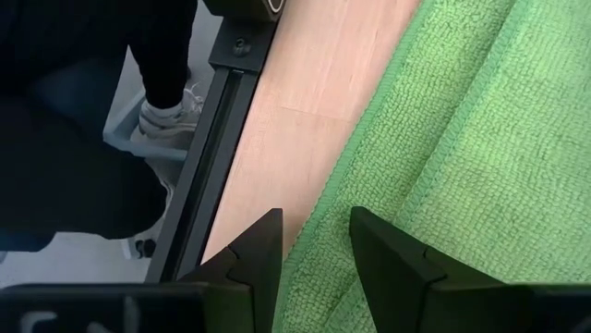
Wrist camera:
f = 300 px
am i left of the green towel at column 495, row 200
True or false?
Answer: True
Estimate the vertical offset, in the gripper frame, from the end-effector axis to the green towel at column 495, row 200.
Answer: Up by 11mm
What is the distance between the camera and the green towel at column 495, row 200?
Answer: 99mm
